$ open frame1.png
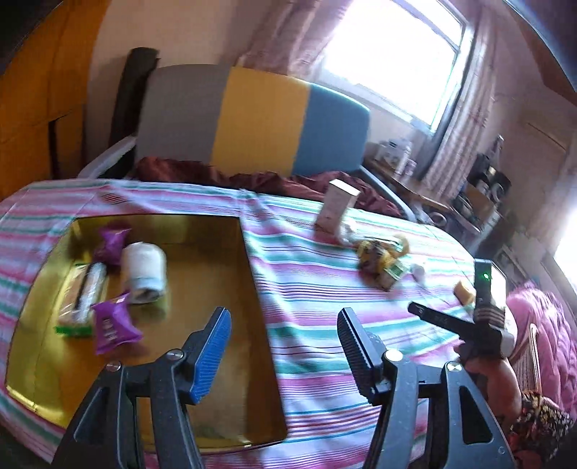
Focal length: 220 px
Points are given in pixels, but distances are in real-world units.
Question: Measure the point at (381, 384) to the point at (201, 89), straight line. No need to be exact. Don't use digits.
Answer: One thousand fifty-four millimetres.

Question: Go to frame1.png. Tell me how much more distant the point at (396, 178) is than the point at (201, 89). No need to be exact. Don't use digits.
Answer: Four hundred twenty-seven millimetres.

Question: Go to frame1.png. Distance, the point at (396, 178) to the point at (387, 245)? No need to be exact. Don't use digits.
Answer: Nine hundred eighty-one millimetres.

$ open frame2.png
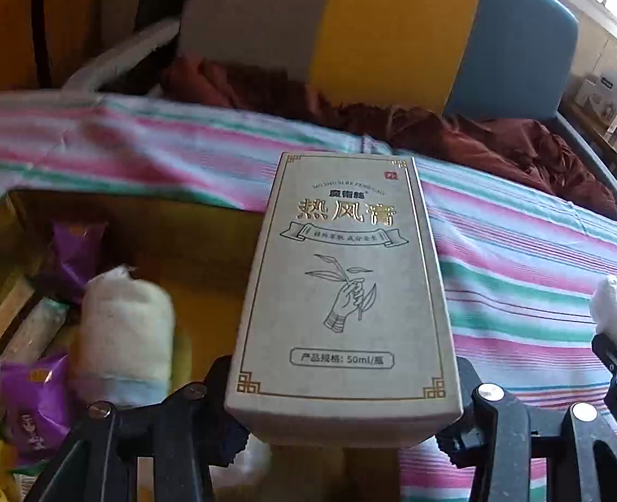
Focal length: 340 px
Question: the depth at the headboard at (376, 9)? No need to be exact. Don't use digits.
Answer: Six hundred forty-four millimetres.

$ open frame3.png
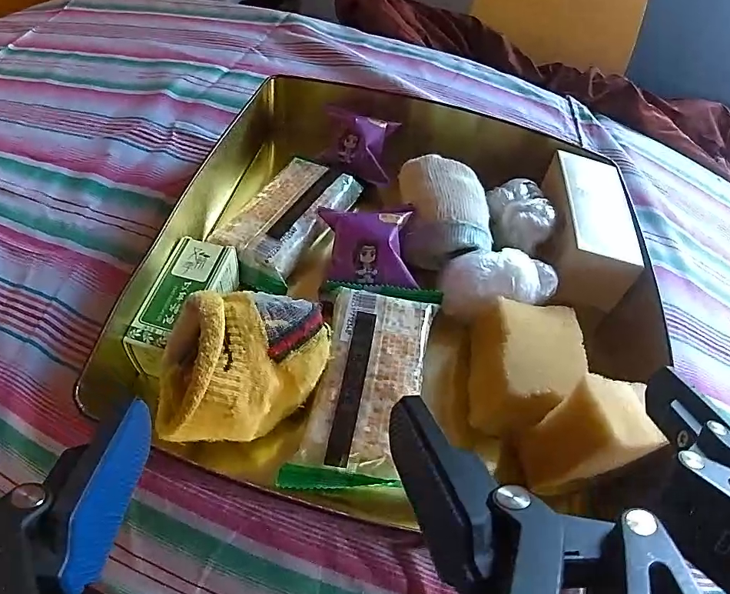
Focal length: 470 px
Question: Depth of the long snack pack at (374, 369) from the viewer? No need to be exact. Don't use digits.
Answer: Two hundred thirteen millimetres.

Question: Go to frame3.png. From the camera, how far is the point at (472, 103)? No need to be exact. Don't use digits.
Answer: Four hundred twenty-three millimetres.

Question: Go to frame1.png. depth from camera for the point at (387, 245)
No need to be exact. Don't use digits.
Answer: Three hundred eighty-six millimetres.

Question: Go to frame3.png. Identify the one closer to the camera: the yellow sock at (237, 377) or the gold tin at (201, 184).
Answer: The yellow sock.

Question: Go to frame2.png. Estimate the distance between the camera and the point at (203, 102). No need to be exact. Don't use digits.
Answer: Three hundred eighty-eight millimetres.

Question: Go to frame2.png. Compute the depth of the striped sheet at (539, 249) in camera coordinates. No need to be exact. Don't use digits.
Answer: Two hundred ninety-nine millimetres.

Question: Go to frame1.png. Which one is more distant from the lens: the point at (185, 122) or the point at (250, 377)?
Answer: The point at (185, 122).

